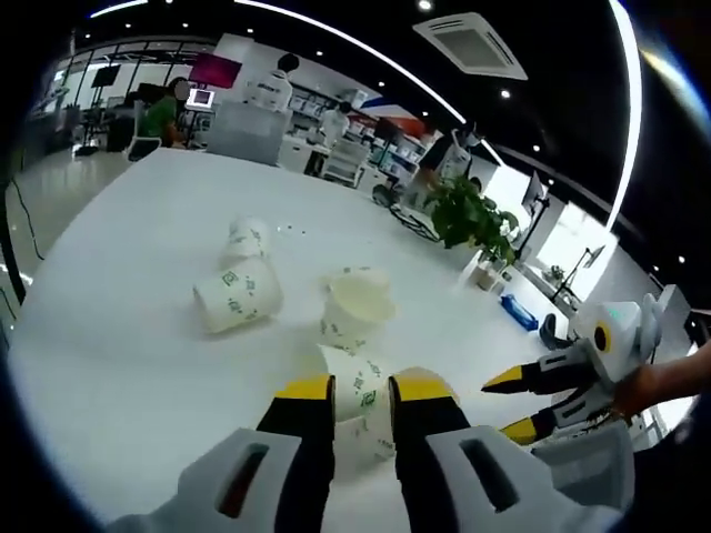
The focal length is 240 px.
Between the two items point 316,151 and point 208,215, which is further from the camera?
point 316,151

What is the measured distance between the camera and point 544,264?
3856 millimetres

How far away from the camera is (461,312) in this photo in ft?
1.753

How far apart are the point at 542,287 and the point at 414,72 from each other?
3.907m

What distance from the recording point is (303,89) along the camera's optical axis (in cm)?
287.0

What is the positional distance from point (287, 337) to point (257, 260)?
98 mm

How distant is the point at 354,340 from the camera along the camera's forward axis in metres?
0.247

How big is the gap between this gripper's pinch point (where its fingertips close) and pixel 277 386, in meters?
0.136

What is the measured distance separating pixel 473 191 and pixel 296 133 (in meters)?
3.345

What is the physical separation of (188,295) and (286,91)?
1.982 metres

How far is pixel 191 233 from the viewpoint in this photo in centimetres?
32.9

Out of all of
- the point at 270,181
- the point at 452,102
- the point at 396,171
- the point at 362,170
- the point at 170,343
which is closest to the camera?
the point at 170,343

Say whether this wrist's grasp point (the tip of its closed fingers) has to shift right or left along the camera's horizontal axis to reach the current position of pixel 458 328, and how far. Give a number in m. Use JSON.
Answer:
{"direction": "right", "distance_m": 0.209}

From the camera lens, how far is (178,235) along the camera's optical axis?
0.307 m

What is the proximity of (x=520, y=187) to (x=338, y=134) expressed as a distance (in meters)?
4.115

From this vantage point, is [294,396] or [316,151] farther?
[316,151]

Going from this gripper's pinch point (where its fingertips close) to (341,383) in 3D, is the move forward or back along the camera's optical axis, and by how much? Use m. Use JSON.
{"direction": "forward", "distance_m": 0.050}

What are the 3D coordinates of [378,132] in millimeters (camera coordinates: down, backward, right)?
(-1995, -3078, 248)

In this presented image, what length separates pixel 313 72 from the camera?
279.8 centimetres

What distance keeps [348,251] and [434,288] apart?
9.43 inches

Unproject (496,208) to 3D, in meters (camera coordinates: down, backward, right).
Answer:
(-0.208, -0.714, 0.474)

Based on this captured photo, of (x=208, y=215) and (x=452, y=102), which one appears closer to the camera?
(x=208, y=215)

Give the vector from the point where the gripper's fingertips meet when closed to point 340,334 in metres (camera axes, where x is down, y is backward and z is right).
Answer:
(0.021, -0.118, -0.020)

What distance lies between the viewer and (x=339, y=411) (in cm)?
16.8

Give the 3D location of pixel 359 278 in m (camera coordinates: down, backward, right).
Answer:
(0.013, -0.288, -0.003)

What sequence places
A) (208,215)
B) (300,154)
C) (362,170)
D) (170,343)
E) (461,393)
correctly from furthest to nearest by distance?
1. (362,170)
2. (300,154)
3. (208,215)
4. (461,393)
5. (170,343)

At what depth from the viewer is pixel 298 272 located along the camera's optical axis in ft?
1.264
